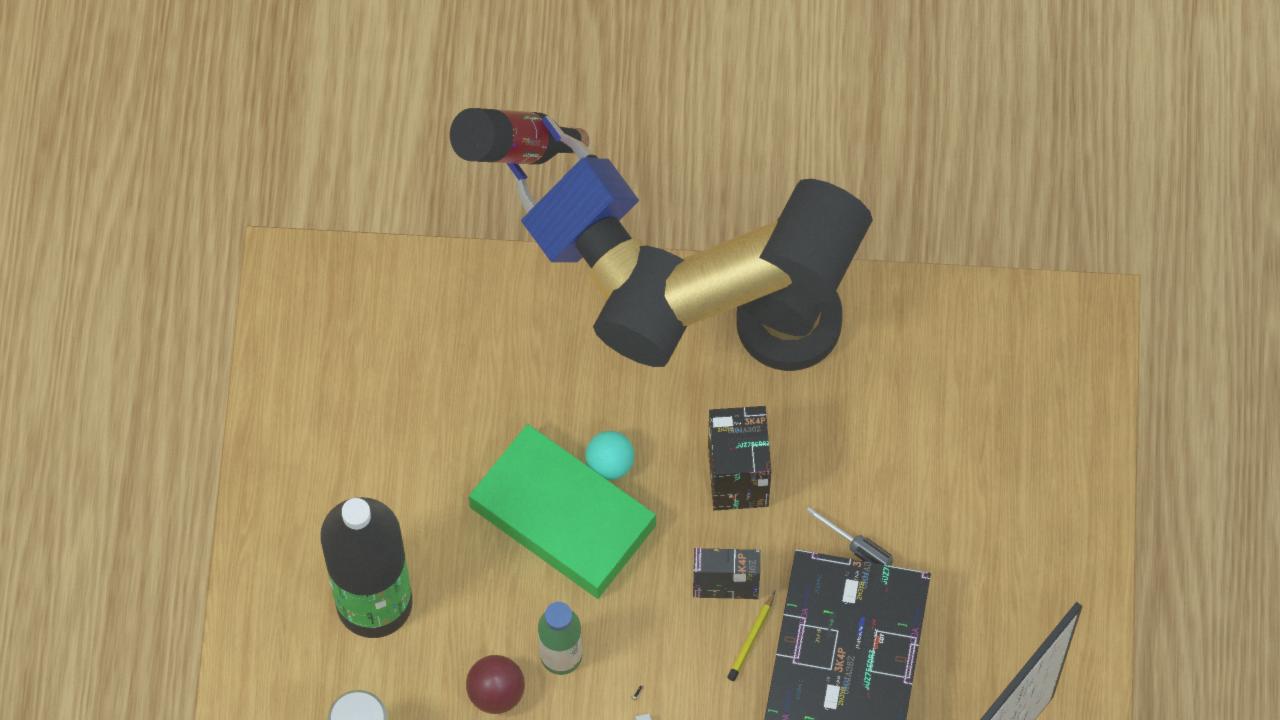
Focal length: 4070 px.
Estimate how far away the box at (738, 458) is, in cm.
461.3
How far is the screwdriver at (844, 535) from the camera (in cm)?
472.1
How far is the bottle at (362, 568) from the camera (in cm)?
443.5
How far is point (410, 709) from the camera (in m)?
4.601
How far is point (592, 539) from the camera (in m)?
4.630
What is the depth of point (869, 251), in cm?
552.9
